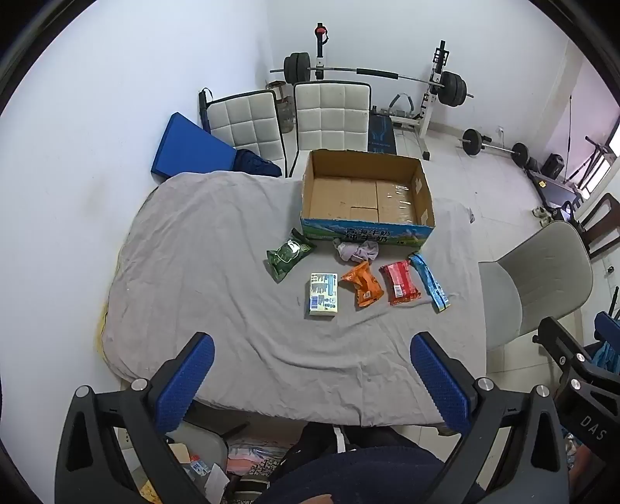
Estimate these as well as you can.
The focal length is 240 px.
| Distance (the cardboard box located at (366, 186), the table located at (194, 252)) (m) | 0.551 |
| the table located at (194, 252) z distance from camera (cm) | 62.2 |
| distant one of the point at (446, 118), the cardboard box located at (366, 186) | point at (446, 118) |
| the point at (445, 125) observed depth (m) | 1.909 |
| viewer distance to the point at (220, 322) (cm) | 53.7 |
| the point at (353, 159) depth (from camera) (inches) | 25.4 |
